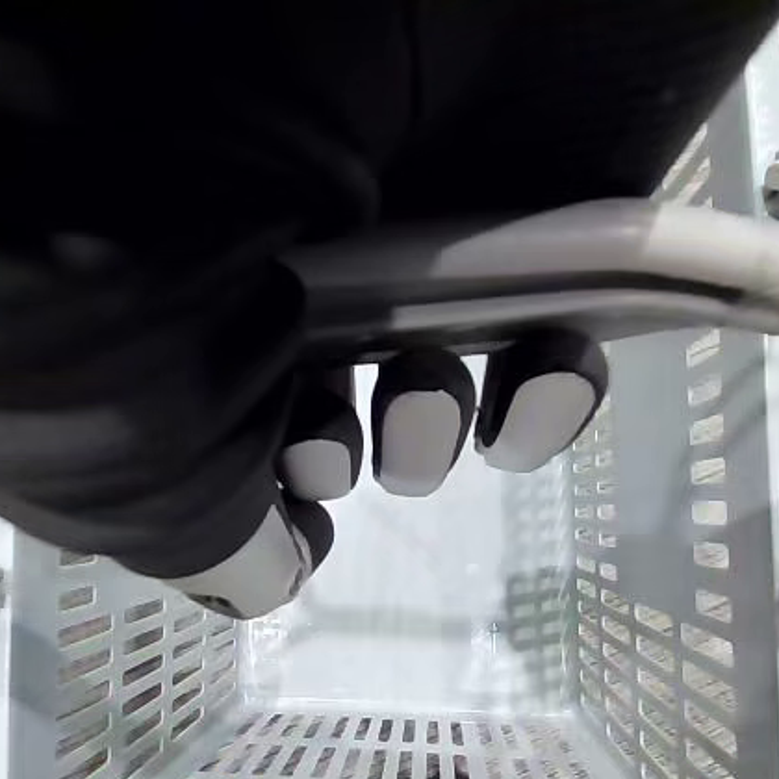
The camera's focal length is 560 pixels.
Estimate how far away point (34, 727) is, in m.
0.212
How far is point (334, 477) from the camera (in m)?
0.105
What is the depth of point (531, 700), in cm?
34.5
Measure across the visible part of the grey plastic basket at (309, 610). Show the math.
True size ≈ 24.5 cm
Edges: (2, 610), (778, 610)
Apparent size = 778 − 2 = 776 px
